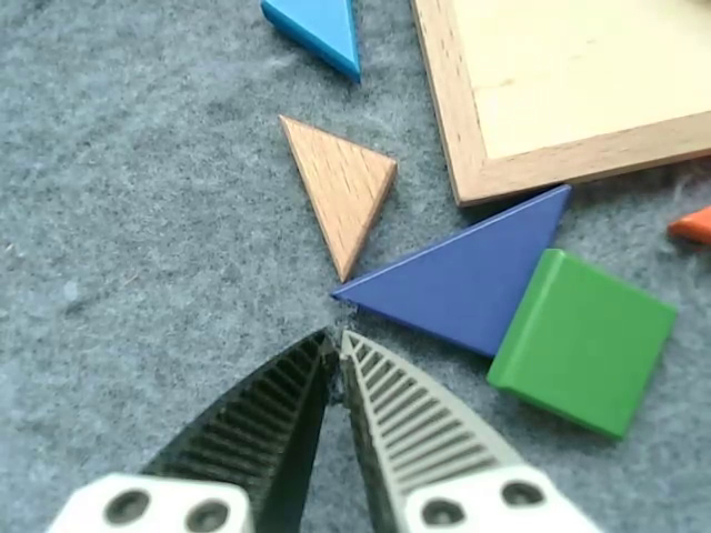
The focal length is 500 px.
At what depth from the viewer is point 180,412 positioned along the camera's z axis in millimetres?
139

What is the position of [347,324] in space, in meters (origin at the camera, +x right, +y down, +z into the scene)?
(-0.002, 0.016, 0.137)

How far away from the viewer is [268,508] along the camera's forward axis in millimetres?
78

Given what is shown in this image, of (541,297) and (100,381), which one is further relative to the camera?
(100,381)

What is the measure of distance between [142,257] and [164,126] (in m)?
0.038

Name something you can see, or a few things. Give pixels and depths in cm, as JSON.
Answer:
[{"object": "light blue triangle", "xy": [317, 27], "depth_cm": 13.6}, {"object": "green square", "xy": [580, 339], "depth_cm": 11.8}, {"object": "dark blue triangle", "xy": [467, 283], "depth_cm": 12.6}]

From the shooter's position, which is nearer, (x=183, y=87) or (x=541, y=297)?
(x=541, y=297)

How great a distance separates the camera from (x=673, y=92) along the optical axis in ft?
0.429

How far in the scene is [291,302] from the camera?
0.139m

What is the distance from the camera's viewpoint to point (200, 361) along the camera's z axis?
5.50 inches

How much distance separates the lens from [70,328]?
143 millimetres

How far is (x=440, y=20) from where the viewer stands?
0.133m

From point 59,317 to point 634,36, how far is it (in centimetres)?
17.6

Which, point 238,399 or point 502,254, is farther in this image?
point 502,254

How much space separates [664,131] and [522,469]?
0.095 m

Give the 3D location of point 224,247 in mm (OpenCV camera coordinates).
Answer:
(-37, -6, 141)

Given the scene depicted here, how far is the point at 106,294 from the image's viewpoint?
0.143m

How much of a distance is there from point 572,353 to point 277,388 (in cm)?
6.9
